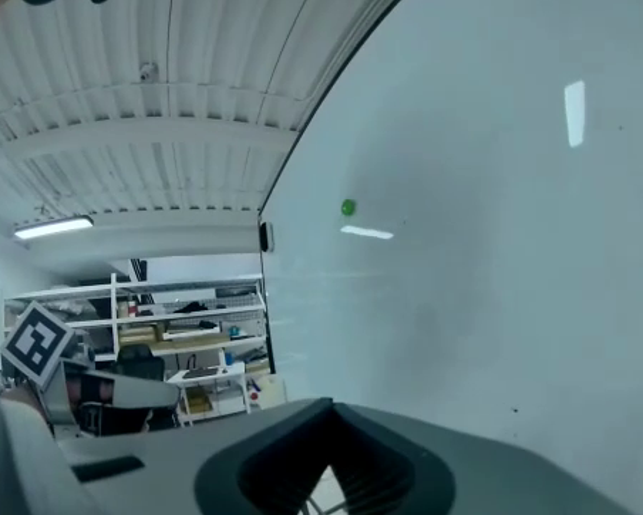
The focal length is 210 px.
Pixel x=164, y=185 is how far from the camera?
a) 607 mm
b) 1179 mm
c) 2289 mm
c)
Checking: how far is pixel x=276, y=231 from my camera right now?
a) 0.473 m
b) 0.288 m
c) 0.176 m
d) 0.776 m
d)
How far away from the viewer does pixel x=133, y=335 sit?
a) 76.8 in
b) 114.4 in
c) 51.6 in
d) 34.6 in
a)
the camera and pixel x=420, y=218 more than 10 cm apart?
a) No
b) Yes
b)
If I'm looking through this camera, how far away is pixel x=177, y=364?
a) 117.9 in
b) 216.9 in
a)
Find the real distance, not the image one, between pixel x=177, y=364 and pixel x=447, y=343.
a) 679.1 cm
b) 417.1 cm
b)
